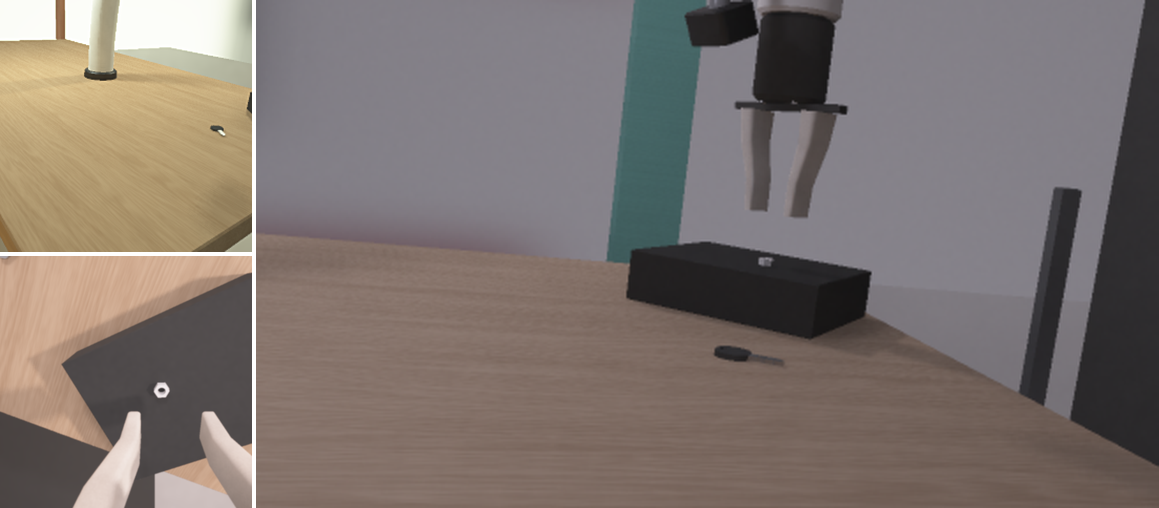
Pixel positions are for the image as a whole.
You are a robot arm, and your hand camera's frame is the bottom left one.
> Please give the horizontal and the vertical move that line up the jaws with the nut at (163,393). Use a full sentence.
You point straight at the nut at (163,393) after moving 0.1 in to the left and 0.2 in up.
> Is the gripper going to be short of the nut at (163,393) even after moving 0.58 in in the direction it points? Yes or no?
yes
